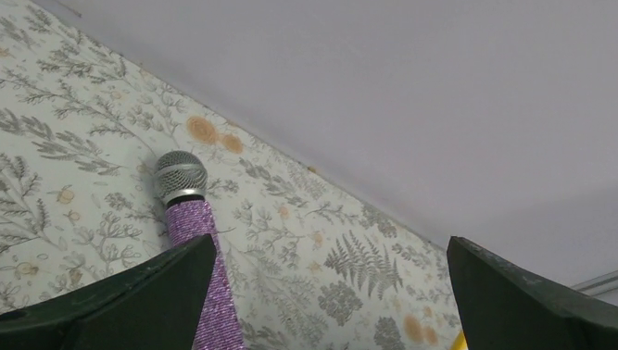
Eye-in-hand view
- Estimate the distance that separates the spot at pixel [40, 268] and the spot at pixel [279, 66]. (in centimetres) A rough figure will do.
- 31 cm
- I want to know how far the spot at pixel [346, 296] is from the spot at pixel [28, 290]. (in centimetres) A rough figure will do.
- 33 cm
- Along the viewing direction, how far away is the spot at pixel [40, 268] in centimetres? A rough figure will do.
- 30 cm
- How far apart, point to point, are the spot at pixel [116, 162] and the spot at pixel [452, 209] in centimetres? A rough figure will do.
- 52 cm
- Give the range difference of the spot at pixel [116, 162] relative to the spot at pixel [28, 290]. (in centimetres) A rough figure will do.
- 10 cm
